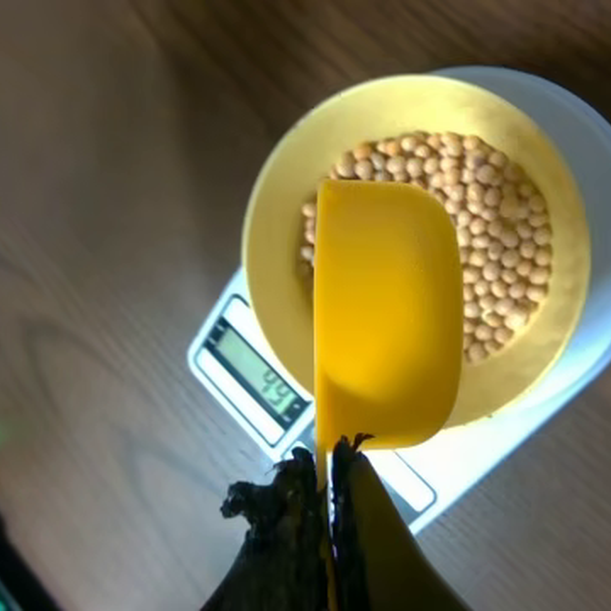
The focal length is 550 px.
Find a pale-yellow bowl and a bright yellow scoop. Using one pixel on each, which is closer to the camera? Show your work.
Pale-yellow bowl: pixel (387, 107), depth ≈ 19.2 cm
Bright yellow scoop: pixel (387, 260), depth ≈ 11.1 cm
Comparison: 11.1 < 19.2
Answer: bright yellow scoop
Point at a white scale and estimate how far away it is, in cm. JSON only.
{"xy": [428, 472], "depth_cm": 25.1}
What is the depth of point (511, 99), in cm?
19.7
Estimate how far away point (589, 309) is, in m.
0.199
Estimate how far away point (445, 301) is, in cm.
11.2
